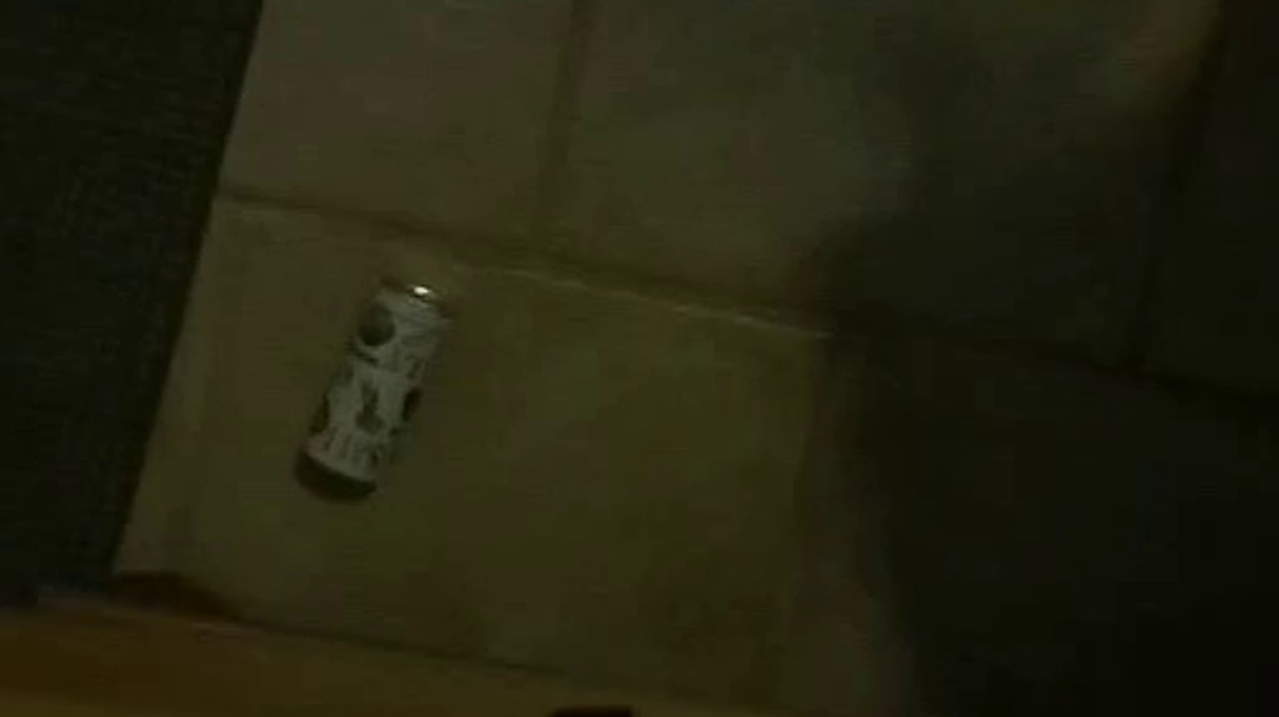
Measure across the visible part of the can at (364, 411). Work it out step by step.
True size ≈ 11.1 cm
Edges: (328, 492), (422, 286)
Size in pixels = √((422 - 328)² + (492 - 286)²) = 226 px
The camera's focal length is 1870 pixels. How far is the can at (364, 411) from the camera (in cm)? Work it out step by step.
Depth = focal length × true size / size in pixels = 1870 × 11.1 / 226 = 91.8 cm
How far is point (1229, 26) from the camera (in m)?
0.88
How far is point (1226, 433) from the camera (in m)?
0.94
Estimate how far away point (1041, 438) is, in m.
0.94
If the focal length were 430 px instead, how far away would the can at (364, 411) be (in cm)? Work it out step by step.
Depth = focal length × true size / size in pixels = 430 × 11.1 / 226 = 21.1 cm
